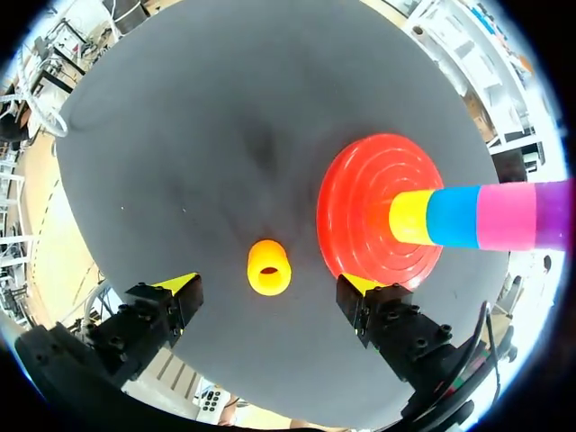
Say which is more distant from the camera: the yellow cylinder at (409,218) or point (291,315). Use a full sentence.
In terms of distance to the camera, between the yellow cylinder at (409,218) and point (291,315) the larger belongs to point (291,315).
Checking: how far is point (285,130) from my camera right now (millimetres)? No need to be exact. Use a full sentence.
Point (285,130) lies at roughly 163 mm from the camera.
Is the camera more than 400 mm away from point (273,231)? Answer yes or no.
No
I want to know how far point (299,261) is from the camera. Answer in millimetres. No need to be exact. Use a full sentence.
As far as I can tell, point (299,261) is 163 mm from the camera.
